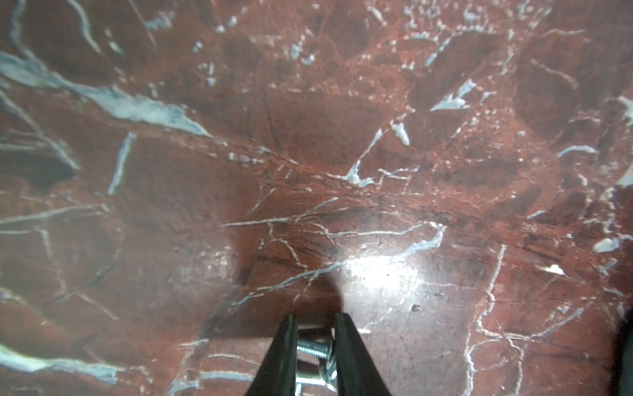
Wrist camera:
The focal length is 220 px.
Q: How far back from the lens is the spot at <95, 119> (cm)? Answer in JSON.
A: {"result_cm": 6.9}
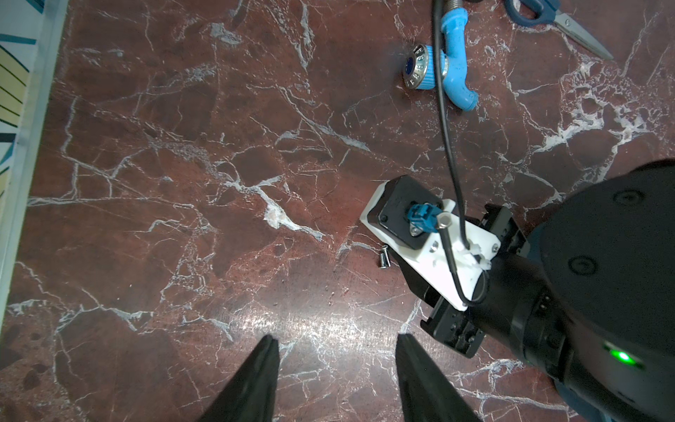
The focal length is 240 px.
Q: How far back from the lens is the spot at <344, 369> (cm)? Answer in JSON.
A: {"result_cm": 25.9}
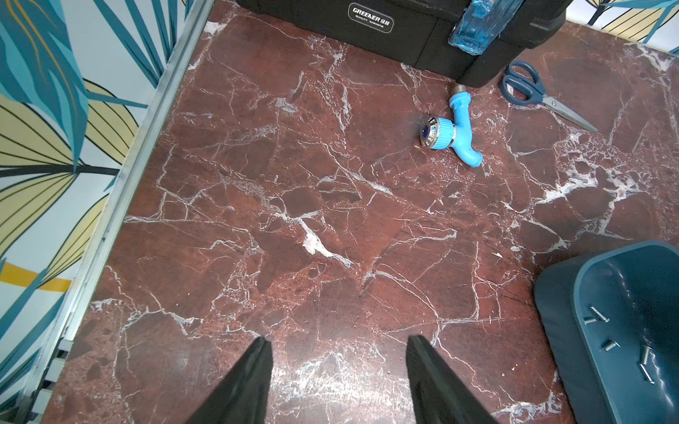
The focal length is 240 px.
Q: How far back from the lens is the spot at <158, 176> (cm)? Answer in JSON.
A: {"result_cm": 29.4}
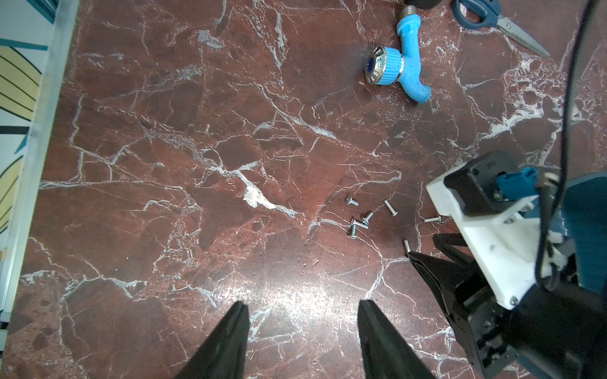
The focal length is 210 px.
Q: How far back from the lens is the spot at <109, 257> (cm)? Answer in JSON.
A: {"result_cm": 23.2}
